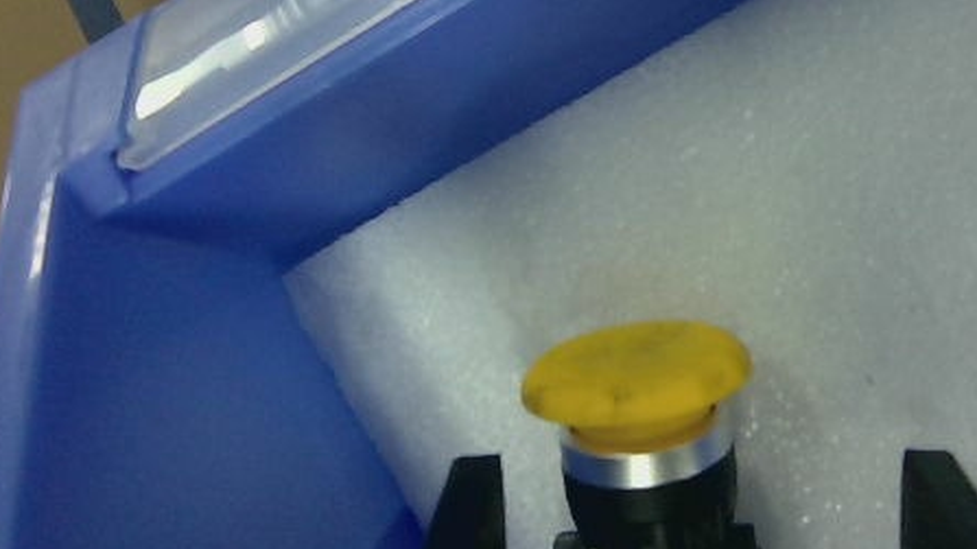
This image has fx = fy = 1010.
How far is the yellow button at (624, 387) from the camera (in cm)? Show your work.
True size ≈ 3.8 cm
Edges: (523, 387), (739, 387)
Apparent size = 739 − 523 = 216 px
Distance from the camera = focal length × true size / apparent size = 1010 × 3.8 / 216 = 17.8 cm
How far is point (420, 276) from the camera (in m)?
0.198
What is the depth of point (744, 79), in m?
0.190
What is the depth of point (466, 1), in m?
0.155
